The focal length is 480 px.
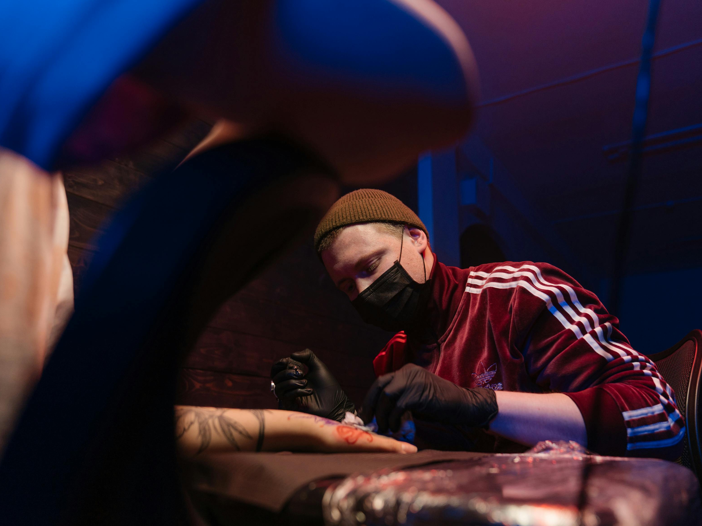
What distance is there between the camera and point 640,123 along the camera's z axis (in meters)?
0.48

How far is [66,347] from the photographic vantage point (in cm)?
43

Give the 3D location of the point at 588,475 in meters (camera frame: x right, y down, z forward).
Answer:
(0.18, 0.16, 0.37)

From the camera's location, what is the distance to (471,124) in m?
0.53

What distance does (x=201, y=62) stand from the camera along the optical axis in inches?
19.2

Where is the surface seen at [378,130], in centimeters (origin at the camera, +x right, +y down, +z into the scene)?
(3, -14, 52)

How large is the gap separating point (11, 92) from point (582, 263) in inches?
270

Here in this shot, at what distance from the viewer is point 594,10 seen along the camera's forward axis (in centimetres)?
246

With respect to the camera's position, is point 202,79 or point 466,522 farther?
point 202,79

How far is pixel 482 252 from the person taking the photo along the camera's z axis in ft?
12.6

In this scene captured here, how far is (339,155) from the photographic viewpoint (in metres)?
0.54

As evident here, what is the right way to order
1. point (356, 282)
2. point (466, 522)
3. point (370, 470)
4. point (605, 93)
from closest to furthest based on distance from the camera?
point (466, 522) → point (370, 470) → point (356, 282) → point (605, 93)

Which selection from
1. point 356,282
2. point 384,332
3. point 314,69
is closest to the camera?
point 314,69

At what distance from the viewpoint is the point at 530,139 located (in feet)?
12.0

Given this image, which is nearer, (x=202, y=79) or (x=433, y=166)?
(x=202, y=79)

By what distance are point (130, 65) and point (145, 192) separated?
0.53 feet

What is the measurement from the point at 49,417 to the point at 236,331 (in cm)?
121

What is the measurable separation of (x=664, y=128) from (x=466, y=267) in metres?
1.77

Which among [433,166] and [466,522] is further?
[433,166]

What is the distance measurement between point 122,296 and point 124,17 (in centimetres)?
32

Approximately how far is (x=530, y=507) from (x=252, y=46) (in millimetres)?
450

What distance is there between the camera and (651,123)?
349 centimetres

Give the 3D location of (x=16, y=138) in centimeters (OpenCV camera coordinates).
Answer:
(-44, -16, 64)
